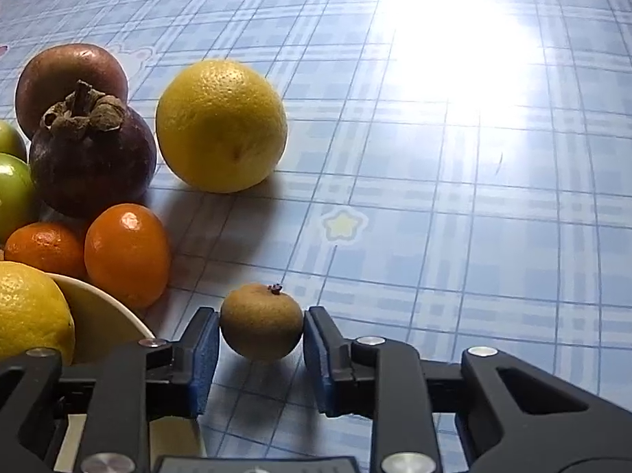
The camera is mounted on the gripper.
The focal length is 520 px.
Q1. The yellow citrus fruit @ x=220, y=119 less wide than 100mm?
A1. Yep.

Q2. the dark brown fruit @ x=53, y=73 or the yellow citrus fruit @ x=220, y=119 nearer to camera
A2. The yellow citrus fruit.

